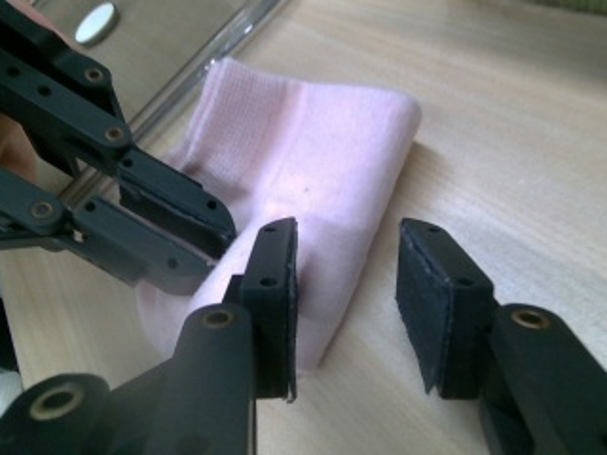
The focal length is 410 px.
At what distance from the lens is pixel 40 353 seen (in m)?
0.17

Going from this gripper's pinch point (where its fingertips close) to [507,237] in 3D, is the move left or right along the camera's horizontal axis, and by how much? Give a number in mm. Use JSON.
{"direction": "right", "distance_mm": 42}

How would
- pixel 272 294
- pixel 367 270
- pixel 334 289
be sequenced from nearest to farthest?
pixel 272 294 < pixel 334 289 < pixel 367 270

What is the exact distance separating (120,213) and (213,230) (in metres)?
0.03

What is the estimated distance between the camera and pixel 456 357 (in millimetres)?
68

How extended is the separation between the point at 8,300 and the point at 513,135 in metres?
0.23

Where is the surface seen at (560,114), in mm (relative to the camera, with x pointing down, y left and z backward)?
(-32, -72, -114)

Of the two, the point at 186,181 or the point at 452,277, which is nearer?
the point at 452,277

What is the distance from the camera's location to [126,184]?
12.3 cm

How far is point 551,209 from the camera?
0.10 metres

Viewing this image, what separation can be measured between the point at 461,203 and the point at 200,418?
94 millimetres

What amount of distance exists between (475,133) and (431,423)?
8.3 cm

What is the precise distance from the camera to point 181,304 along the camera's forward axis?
123 mm

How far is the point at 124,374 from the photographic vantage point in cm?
14.4

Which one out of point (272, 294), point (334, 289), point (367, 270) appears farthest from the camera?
point (367, 270)

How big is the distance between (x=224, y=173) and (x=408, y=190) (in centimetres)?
6.0

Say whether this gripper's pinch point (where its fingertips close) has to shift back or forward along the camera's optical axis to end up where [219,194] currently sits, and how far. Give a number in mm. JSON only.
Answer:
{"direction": "forward", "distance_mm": 29}

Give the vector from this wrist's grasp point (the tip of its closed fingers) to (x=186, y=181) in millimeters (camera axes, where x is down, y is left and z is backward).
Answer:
(-20, 46, -13)

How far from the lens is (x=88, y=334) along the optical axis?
163mm

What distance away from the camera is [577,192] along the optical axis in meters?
0.10

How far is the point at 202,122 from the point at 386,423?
105 mm

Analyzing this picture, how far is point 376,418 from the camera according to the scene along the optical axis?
0.336 ft

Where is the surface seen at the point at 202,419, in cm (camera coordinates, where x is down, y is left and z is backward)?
(2.1, 1.1, -4.5)

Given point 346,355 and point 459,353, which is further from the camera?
point 346,355

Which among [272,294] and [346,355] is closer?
[272,294]

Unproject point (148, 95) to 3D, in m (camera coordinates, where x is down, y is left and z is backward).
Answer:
(-0.070, 0.081, -0.218)

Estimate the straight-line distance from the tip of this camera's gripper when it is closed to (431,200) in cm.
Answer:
3.1
